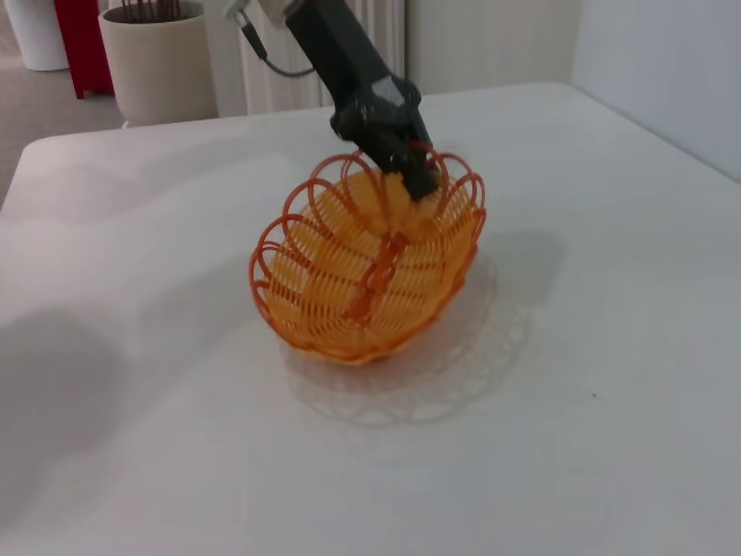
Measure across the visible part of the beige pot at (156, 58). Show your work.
Physical span ~ 29.7 cm
Edges: (109, 66), (209, 54)
Span in the image = sqrt((209 - 109)**2 + (66 - 54)**2) = 101 px
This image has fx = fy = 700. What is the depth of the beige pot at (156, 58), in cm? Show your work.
Depth = focal length * physical span / span in the image = 700 * 29.7 / 101 = 205.8 cm
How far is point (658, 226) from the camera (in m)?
0.527
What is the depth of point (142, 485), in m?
0.328
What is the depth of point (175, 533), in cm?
30.6
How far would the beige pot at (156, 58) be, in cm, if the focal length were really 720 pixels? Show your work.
Depth = focal length * physical span / span in the image = 720 * 29.7 / 101 = 211.7 cm
